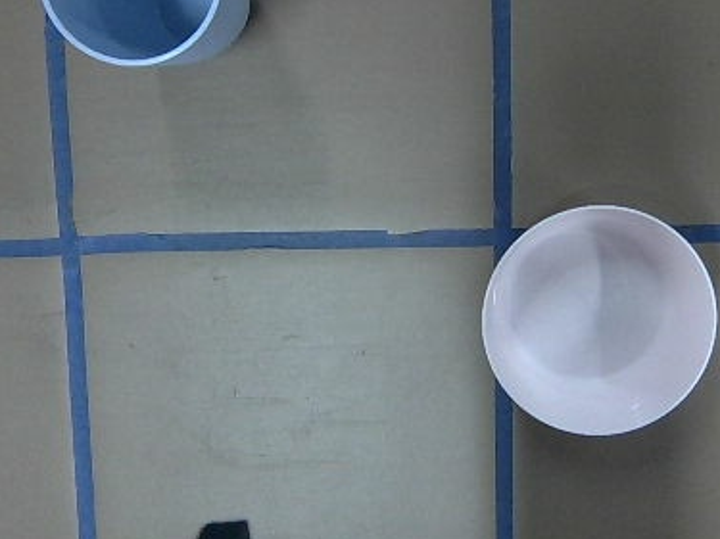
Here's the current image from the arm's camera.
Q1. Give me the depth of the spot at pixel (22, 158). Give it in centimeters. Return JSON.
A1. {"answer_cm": 51.0}

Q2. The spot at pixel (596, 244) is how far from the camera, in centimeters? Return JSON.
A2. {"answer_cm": 48.2}

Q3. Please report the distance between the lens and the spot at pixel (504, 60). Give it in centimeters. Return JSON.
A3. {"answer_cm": 47.2}

